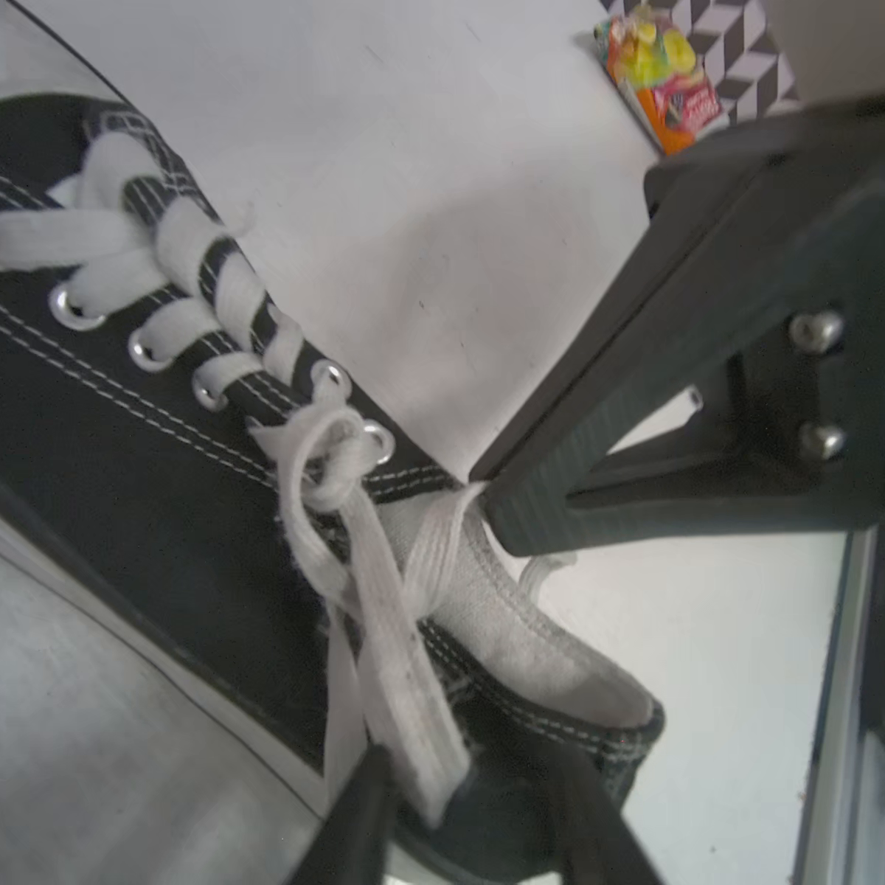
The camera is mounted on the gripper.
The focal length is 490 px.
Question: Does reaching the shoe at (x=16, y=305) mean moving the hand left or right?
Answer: left

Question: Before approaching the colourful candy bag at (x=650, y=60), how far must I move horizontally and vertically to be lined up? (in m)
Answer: right 0.149 metres and up 0.171 metres

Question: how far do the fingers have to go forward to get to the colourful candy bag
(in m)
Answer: 0.374 metres

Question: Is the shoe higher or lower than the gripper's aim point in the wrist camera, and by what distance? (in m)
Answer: up 0.070 metres

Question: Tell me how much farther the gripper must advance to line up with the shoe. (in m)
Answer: 0.041 metres

